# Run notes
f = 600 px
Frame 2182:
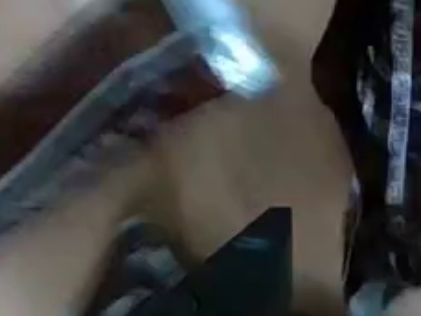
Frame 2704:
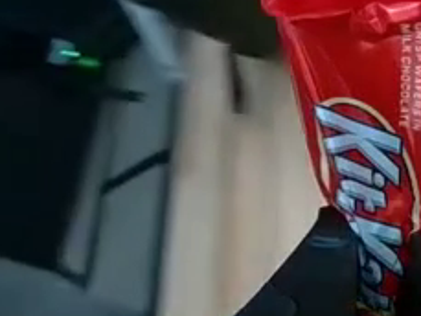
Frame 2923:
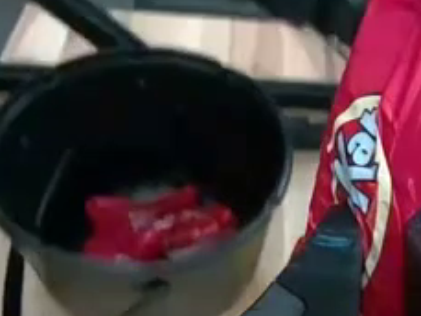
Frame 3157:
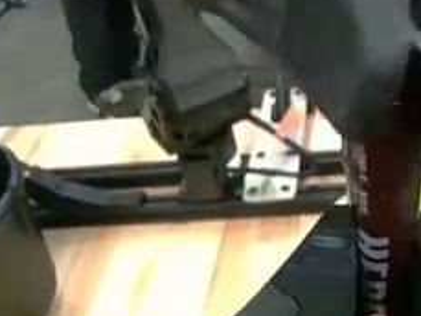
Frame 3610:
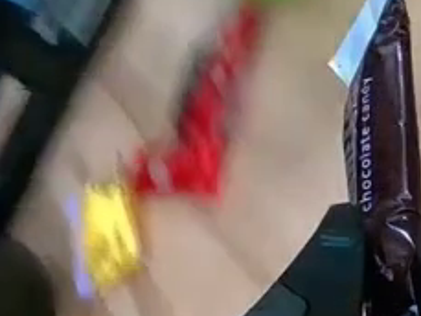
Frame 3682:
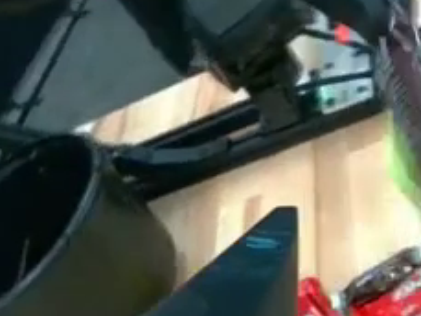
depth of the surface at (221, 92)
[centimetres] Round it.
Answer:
70
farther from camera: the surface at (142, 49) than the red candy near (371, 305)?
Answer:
yes
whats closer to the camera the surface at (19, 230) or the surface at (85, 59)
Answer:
surface at (19, 230)
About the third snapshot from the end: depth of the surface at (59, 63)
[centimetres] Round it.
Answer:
291
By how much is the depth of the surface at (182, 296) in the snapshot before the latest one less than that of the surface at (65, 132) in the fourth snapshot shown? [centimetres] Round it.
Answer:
43
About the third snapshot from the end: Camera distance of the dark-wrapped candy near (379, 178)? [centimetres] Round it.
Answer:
8
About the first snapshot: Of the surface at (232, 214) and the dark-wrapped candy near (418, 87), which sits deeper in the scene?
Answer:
surface at (232, 214)
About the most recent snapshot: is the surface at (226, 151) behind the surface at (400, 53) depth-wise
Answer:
yes
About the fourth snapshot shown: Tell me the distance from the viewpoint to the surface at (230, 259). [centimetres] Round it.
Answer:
55
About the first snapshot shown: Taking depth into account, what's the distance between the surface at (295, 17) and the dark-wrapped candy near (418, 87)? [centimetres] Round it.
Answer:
3
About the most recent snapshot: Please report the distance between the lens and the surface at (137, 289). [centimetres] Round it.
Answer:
48
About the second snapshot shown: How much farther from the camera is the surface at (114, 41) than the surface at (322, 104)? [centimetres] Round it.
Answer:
72
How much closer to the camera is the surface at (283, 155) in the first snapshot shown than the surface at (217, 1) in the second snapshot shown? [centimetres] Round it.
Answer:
31
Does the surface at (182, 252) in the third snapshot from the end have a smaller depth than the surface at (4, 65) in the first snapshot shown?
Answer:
no
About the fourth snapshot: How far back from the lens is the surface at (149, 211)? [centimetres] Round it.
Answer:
60
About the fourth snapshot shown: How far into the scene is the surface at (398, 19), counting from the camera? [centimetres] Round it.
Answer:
6
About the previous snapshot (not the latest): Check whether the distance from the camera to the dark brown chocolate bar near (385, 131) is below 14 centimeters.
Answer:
yes
